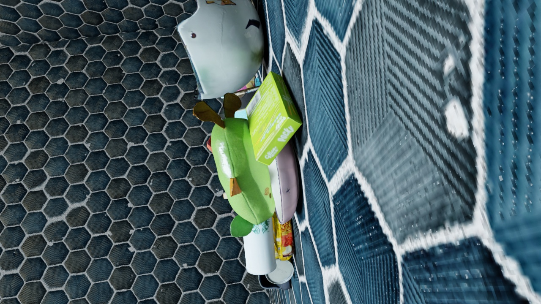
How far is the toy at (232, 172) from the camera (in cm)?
67.2
